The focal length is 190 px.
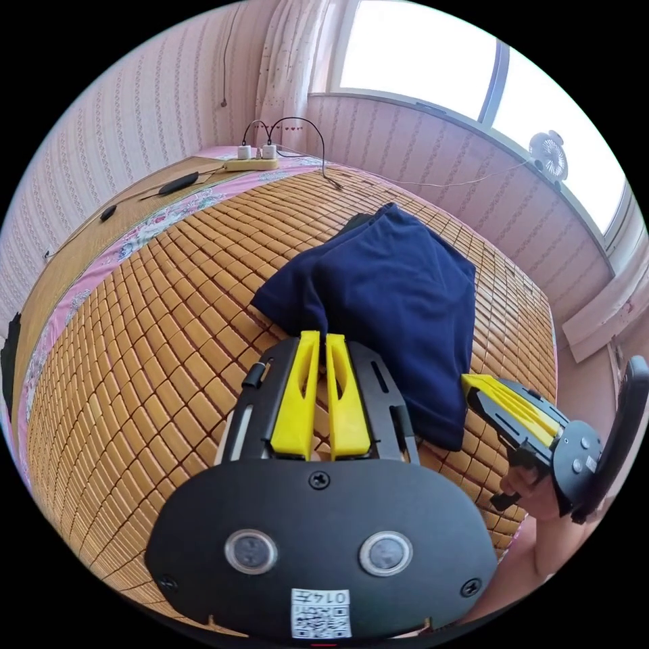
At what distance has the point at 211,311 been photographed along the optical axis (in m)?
0.219

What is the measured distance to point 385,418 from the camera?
0.230 feet

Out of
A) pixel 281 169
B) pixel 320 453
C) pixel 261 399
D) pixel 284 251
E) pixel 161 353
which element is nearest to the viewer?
pixel 261 399

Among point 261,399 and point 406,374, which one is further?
point 406,374

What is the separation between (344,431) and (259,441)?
3.2cm

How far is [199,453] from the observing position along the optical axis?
0.463 feet

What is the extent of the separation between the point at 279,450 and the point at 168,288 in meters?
0.304

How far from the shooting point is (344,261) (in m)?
0.194

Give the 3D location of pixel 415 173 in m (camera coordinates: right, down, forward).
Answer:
(0.526, -0.935, 0.821)

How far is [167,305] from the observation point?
8.52 inches

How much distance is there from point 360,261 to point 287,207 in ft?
0.893

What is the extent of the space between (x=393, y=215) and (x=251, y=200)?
0.324 m

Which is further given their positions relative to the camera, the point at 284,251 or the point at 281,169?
the point at 281,169

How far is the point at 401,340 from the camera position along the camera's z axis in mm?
177

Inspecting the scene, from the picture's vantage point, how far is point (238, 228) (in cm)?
30.4

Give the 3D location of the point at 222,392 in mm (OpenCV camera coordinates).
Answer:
(-106, 62, 174)

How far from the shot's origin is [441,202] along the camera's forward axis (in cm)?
85.4

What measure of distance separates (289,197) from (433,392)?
47.3 centimetres

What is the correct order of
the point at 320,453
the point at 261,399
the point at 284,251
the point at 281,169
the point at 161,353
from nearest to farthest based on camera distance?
the point at 261,399
the point at 320,453
the point at 161,353
the point at 284,251
the point at 281,169

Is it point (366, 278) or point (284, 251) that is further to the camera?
point (284, 251)

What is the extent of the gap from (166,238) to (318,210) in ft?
1.082

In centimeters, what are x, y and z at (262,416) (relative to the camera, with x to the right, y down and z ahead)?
(-2.5, 3.3, 7.0)

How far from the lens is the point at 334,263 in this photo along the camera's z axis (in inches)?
7.41
